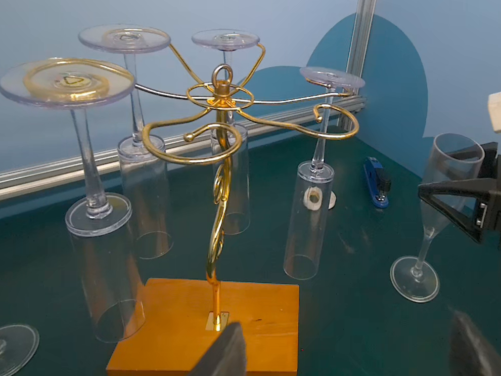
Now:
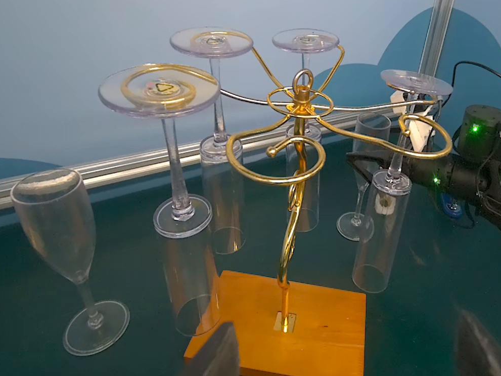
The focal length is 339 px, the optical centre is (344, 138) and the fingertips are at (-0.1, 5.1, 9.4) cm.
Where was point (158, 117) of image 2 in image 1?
[67, 108]
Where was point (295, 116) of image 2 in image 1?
[216, 108]
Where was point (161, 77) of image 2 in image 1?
[69, 70]
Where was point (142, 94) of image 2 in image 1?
[48, 86]
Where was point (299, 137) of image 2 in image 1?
[217, 124]
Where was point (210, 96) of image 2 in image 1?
[124, 88]
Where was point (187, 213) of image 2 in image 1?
[104, 211]
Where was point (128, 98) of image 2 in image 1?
[32, 90]
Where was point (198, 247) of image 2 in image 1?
[119, 251]
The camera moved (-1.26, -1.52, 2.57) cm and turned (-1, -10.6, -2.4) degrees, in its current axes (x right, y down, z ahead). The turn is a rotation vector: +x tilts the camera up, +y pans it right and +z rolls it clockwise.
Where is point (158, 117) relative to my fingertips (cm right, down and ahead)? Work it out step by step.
In image 1: (67, 108)
Lens distortion: small
With the camera's turn undone = (67, 108) rotated by (1, 10.6, 2.4) degrees = (160, 97)
Shift in y = 97 - 117 = -20 px
Pixels from centre = 97 - 138 = -41 px
Depth = (focal length * move down - pixels from centre * move ahead) / shift = (339 * (-1.52) - (-41) * 2.57) / (-20) = (-515.28 - (-105.37)) / (-20) = -409.91 / (-20) = 20.5 cm
Right of the camera = (x - centre x) * depth / focal length = (158 - 344) * 20.5 / 339 = -11.2 cm
Down from the camera = (y - centre y) * depth / focal length = (117 - 138) * 20.5 / 339 = -1.3 cm
Offset = (right, down, depth) - fingertips = (-11.2, -1.3, 20.5) - (-0.1, 5.1, 9.4) = (-11.1, -6.4, 11.1) cm
Between the fingers? no
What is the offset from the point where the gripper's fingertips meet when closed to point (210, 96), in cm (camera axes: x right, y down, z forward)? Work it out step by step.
In image 1: (124, 88)
Lens distortion: small
With the camera's turn undone = (124, 88) rotated by (1, 10.6, 2.4) degrees = (206, 80)
Shift in y = 80 - 96 = -16 px
Pixels from centre = 80 - 138 = -58 px
Depth = (focal length * move down - pixels from centre * move ahead) / shift = (339 * (-1.52) - (-58) * 2.57) / (-16) = (-515.28 - (-149.06)) / (-16) = -366.22 / (-16) = 22.9 cm
Right of the camera = (x - centre x) * depth / focal length = (210 - 344) * 22.9 / 339 = -9.1 cm
Down from the camera = (y - centre y) * depth / focal length = (96 - 138) * 22.9 / 339 = -2.8 cm
Offset = (right, down, depth) - fingertips = (-9.1, -2.8, 22.9) - (-0.1, 5.1, 9.4) = (-9.0, -7.9, 13.5) cm
Between the fingers? no
